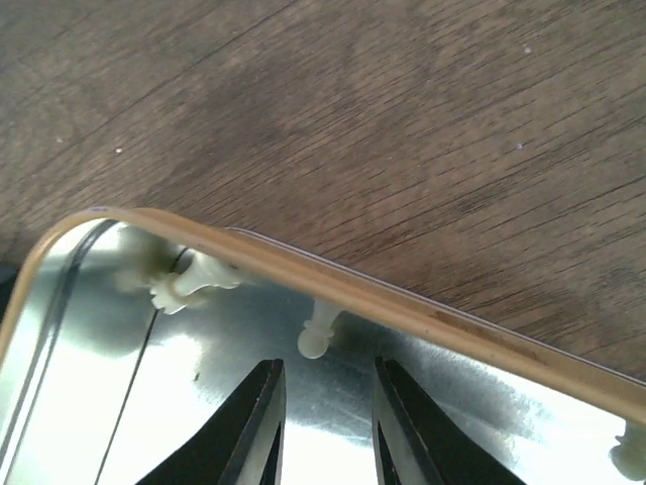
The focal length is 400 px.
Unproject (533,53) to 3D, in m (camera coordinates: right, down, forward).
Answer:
(0.061, -0.054, 0.111)

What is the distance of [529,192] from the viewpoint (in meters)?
0.11

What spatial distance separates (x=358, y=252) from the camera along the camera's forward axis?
11.9cm

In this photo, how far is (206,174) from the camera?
0.13 metres

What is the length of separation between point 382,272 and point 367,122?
46 mm

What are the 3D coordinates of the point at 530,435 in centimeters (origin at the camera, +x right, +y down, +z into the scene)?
(5.7, 5.2, 10.6)

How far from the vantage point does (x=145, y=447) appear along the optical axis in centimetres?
12.7

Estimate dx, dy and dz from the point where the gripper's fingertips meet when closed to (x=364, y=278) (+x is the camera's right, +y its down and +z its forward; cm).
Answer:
(1.2, -2.4, 2.3)

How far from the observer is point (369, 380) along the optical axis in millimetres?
115

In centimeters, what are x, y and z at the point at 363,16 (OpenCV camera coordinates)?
(1.3, -7.1, 12.2)

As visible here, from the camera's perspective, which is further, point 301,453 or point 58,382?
point 301,453

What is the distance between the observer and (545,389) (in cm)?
10.6

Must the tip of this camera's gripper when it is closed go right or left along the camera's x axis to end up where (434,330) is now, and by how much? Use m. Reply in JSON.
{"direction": "right", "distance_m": 0.017}

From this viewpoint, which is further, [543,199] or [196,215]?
[196,215]

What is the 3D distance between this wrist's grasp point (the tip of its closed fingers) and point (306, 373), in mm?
25

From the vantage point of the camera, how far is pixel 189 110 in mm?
134

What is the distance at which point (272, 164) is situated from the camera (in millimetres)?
126

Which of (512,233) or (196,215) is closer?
(512,233)

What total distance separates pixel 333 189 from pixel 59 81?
0.11 metres

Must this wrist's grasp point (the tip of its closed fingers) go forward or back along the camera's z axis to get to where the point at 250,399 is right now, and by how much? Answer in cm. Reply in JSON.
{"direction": "back", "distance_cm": 2.3}

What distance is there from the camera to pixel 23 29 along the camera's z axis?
0.493 ft

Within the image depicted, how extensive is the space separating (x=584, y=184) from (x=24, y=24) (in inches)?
8.00

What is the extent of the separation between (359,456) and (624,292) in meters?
0.09

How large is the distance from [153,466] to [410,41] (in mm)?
157

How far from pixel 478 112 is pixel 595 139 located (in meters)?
0.03
